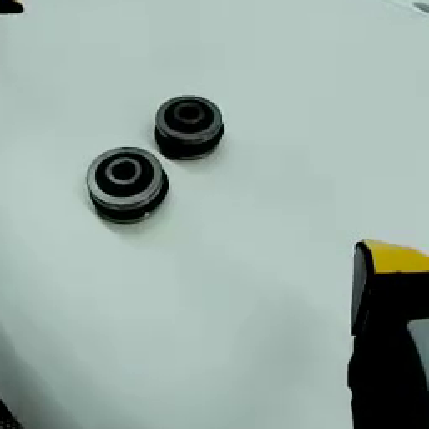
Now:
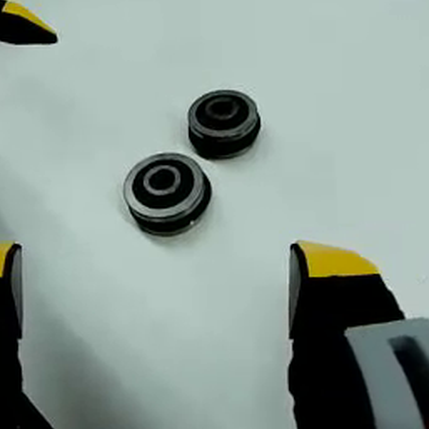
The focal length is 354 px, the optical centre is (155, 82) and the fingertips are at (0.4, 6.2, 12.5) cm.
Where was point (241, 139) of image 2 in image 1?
[203, 143]
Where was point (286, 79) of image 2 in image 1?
[255, 93]
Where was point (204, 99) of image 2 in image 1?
[173, 102]
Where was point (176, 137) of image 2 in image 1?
[142, 134]
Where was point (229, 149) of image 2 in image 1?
[191, 151]
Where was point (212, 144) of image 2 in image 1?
[176, 145]
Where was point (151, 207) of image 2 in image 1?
[110, 195]
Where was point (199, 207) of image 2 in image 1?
[155, 200]
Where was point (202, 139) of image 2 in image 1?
[167, 139]
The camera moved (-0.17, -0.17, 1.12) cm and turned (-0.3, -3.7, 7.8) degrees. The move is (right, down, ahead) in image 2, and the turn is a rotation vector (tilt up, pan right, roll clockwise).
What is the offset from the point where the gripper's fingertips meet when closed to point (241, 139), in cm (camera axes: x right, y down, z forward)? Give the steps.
Match in image 1: (203, 143)
Lens distortion: small
Corrected for the turn = (203, 143) rotated by (0.3, 3.7, -7.8) degrees = (234, 133)
Parallax in x = 234 - 241 = -7 px, too small to triangulate
Depth ≈ 19.0 cm
Right of the camera ≈ 4.8 cm
Down from the camera ≈ 3.2 cm
Offset = (right, down, depth) - fingertips = (4.8, 3.2, 19.0) - (0.4, 6.2, 12.5) = (4.4, -3.0, 6.5) cm
Between the fingers? no
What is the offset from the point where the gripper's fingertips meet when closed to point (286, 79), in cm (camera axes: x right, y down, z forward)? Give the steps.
Match in image 1: (255, 93)
Lens distortion: small
Corrected for the turn = (255, 93) rotated by (0.3, 3.7, -7.8) degrees = (281, 76)
Parallax in x = 281 - 286 = -5 px, too small to triangulate
Depth ≈ 24.3 cm
Right of the camera ≈ 9.5 cm
Down from the camera ≈ -0.2 cm
Offset = (right, down, depth) - fingertips = (9.5, -0.2, 24.3) - (0.4, 6.2, 12.5) = (9.1, -6.4, 11.8) cm
Between the fingers? no
